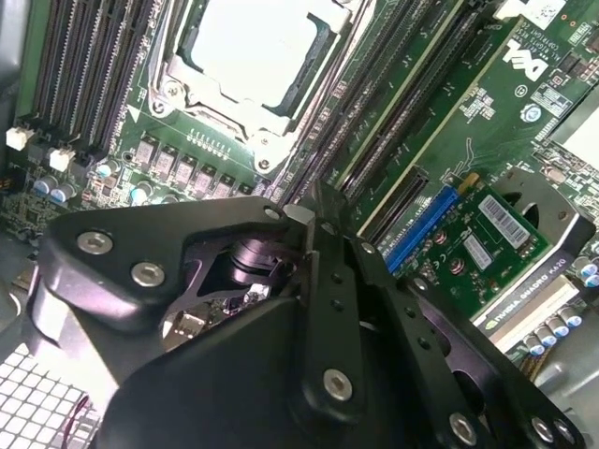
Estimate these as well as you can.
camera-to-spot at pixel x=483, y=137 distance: 17.2 cm
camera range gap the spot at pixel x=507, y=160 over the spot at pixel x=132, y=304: 10.9 cm
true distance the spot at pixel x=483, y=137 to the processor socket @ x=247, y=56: 11.3 cm
